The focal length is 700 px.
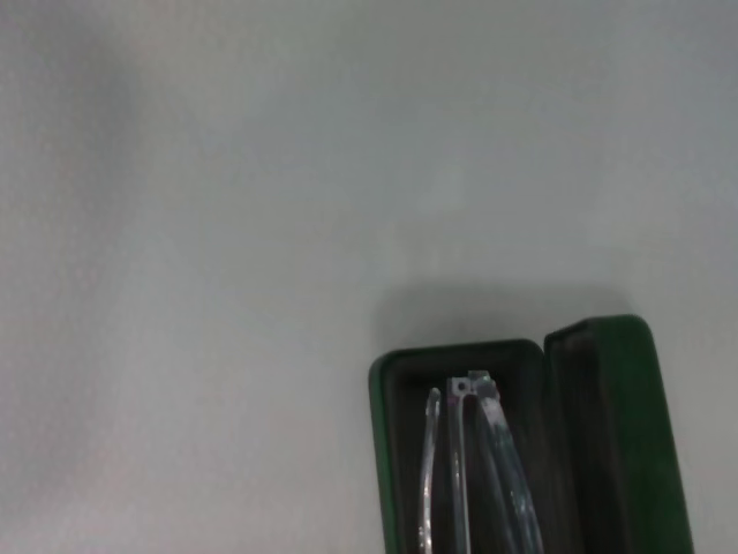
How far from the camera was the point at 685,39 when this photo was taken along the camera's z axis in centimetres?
32.9

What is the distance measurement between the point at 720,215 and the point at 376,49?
0.17m

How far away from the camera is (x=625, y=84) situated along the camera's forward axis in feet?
1.03

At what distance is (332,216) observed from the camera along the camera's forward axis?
0.27m

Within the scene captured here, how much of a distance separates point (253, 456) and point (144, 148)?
11.6cm

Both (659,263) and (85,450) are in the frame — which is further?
(659,263)

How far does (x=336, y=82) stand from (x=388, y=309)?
0.09 meters

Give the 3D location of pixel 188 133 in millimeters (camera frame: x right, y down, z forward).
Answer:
(-69, -53, 257)

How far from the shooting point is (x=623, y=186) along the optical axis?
0.996ft

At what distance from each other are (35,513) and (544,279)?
0.658 ft

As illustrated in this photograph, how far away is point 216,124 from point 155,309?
0.237 ft

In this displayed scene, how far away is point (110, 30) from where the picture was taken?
10.00 inches

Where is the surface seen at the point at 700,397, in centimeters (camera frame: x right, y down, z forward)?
(13.4, 4.9, 29.3)

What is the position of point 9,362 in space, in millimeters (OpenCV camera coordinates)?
(-118, 27, 227)

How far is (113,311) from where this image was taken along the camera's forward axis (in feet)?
0.78

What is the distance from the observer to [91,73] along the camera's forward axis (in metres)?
0.25

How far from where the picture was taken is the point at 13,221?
235 millimetres

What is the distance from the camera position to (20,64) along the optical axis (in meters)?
0.24

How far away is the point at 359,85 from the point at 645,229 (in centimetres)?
13.6

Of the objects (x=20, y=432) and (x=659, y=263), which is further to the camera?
(x=659, y=263)
